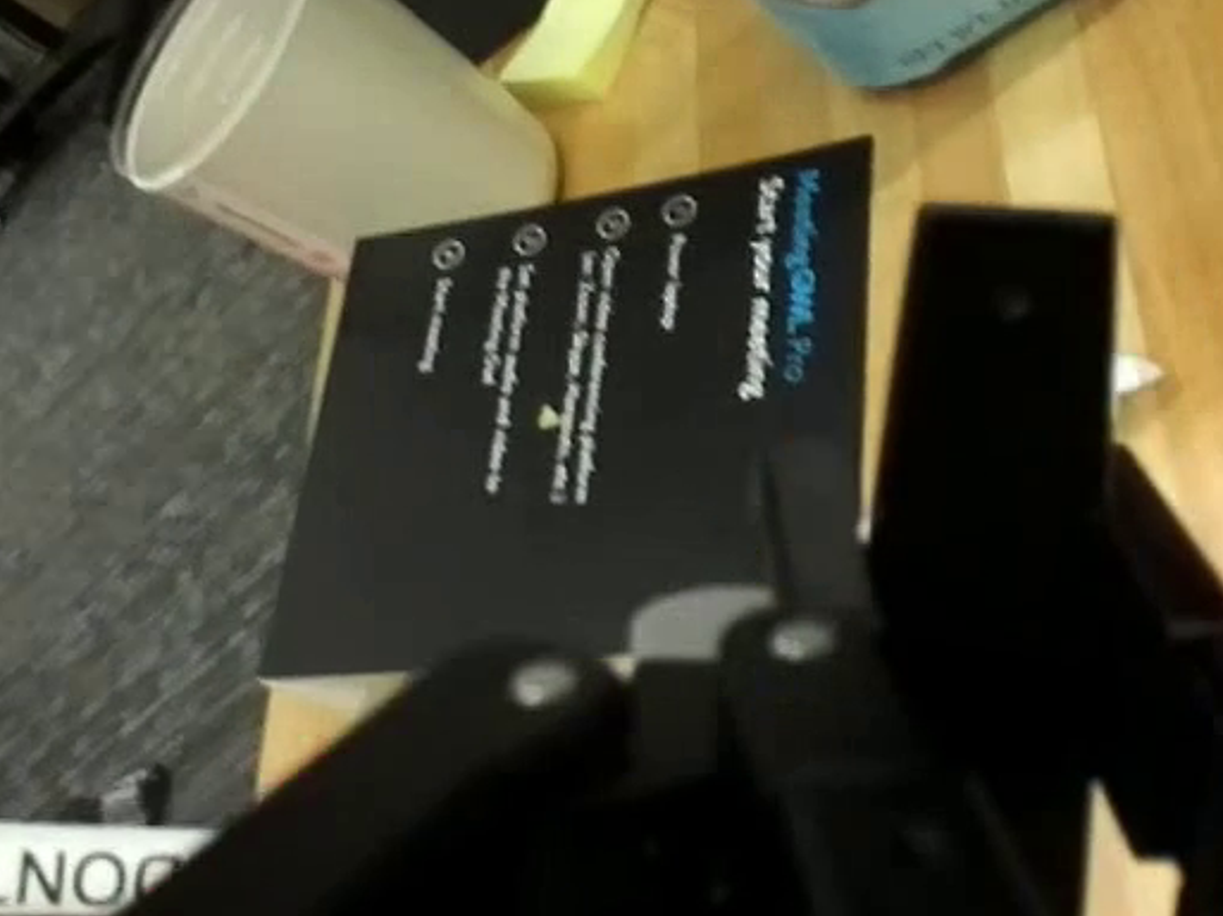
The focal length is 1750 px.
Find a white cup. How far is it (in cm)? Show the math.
Position in the image: (318, 125)
Edges: (248, 235), (423, 26)
Span in the image = √((423 − 248)² + (235 − 26)²) = 273 px
Physical span ≈ 8.9 cm
Depth = focal length × physical span ÷ span in the image = 1750 × 8.9 ÷ 273 = 57.1 cm
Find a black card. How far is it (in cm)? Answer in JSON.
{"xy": [594, 344], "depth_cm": 50.3}
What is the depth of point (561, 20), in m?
0.653
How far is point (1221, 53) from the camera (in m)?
0.419
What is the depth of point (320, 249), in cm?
57.5
